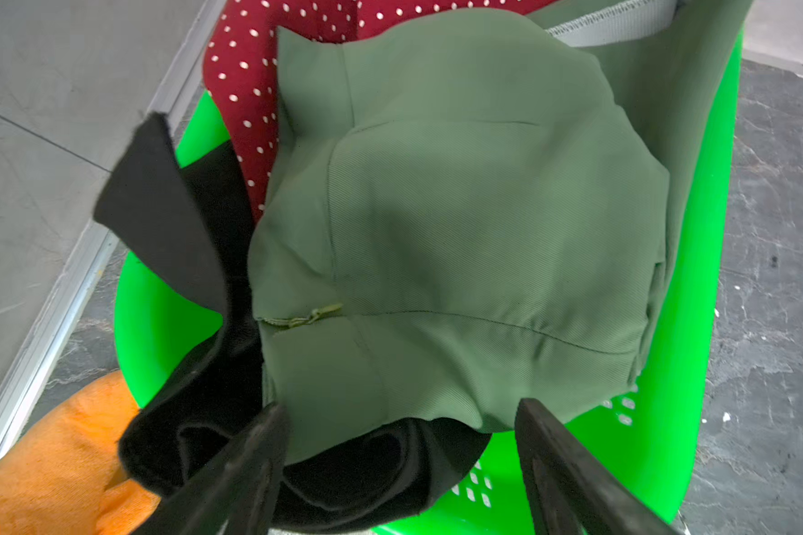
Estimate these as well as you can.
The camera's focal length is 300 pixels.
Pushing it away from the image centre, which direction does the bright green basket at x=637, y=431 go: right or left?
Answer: Right
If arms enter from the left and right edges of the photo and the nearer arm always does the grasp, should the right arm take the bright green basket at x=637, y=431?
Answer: Yes
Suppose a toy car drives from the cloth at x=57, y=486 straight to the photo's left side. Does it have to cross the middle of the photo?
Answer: No
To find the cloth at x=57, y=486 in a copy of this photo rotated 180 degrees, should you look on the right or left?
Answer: Right
